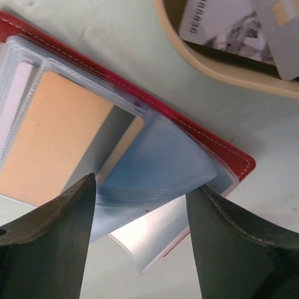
- Relative to the fingertips, is the tan card at <45, 136> or the tray at <250, 78> nearer?
- the tan card
